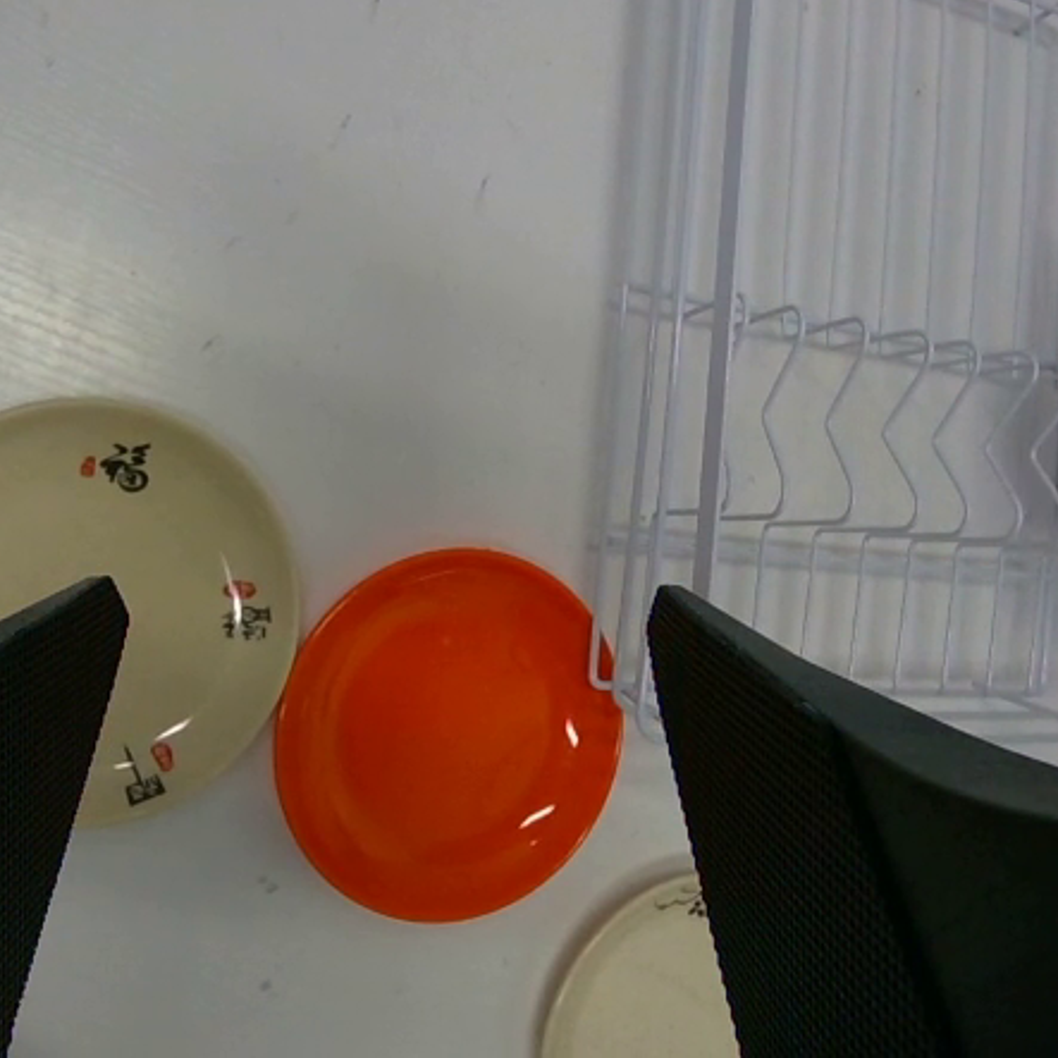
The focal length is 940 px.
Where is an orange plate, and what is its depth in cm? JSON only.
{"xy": [450, 746], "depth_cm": 38.2}
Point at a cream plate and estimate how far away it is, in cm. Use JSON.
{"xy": [51, 495], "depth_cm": 33.3}
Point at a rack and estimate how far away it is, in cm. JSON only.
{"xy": [884, 211], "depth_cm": 46.3}
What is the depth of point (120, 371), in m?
0.345
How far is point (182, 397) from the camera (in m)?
0.352
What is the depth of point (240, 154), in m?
0.359
